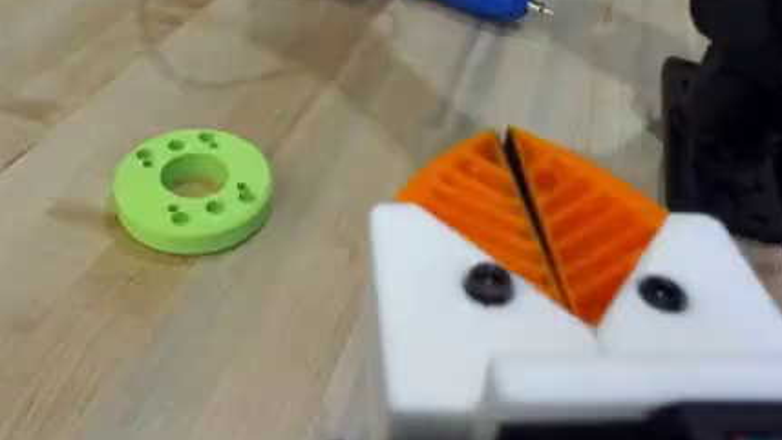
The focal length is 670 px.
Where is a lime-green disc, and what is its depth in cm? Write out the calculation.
Pixel: (192, 179)
Edges: (114, 191), (271, 191)
Size in the image = 271 - 114 = 157 px
True size ≈ 8.4 cm
Distance from the camera = focal length * true size / size in the image = 670 * 8.4 / 157 = 35.8 cm
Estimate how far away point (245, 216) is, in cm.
35.6
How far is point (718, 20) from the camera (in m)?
0.404
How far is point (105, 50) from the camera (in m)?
0.499
